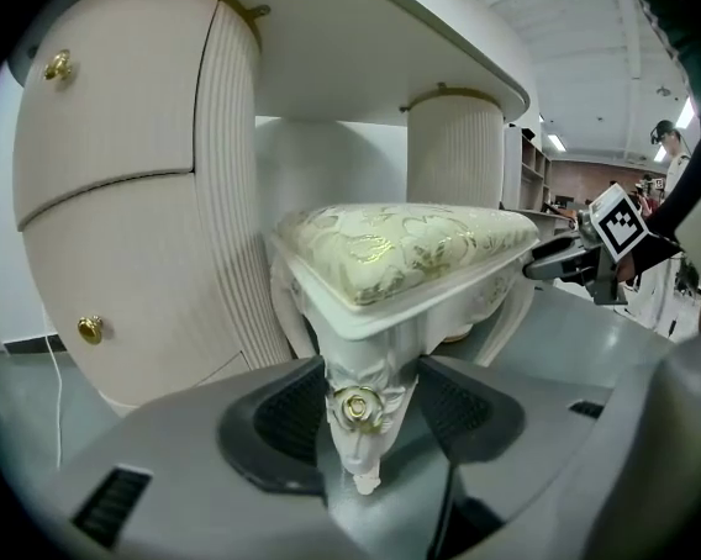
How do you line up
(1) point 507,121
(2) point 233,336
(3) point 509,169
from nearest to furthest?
(2) point 233,336 < (1) point 507,121 < (3) point 509,169

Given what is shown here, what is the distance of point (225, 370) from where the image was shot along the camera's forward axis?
0.745ft

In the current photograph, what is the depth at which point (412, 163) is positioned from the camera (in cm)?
42.7

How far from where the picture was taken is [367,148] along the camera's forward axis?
1.985 feet

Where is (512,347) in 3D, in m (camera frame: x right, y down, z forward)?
(0.558, 0.248, 0.497)

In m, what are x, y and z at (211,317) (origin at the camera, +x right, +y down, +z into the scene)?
(-0.168, 0.047, 0.199)

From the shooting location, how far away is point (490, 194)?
36.1 centimetres

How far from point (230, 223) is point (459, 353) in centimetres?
66.2

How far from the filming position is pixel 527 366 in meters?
0.418

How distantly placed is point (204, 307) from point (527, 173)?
72.63 inches

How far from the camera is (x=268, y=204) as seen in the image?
23.20 inches

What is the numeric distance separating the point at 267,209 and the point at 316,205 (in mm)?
175

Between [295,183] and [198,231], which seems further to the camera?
[295,183]

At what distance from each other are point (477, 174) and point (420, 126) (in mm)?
188

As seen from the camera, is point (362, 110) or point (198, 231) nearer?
point (198, 231)

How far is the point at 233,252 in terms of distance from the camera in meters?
0.220

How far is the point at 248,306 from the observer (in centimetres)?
25.8

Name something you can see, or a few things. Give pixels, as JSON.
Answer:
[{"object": "rose-carved leg", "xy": [364, 366]}]
